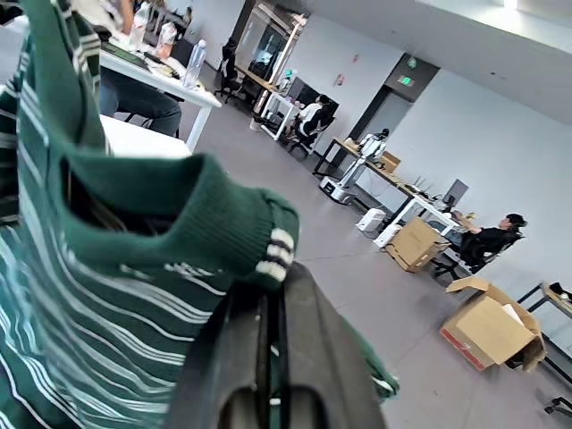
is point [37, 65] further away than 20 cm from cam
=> No
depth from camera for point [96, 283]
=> About 10.0 cm
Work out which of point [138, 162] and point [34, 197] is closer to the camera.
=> Point [138, 162]
